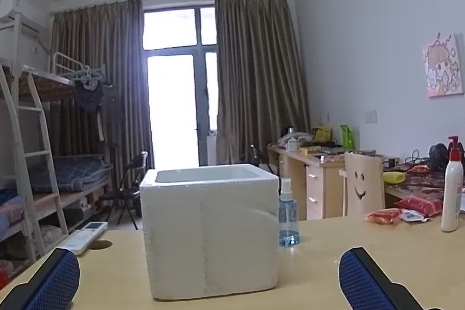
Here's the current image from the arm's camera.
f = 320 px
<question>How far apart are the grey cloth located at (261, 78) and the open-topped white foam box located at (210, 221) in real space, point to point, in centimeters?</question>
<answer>Straight line: 361.0 cm.</answer>
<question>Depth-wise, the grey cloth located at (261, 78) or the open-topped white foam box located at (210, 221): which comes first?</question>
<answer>The nearer one is the open-topped white foam box.</answer>
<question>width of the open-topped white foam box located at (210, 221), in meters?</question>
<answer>0.173 m wide.</answer>
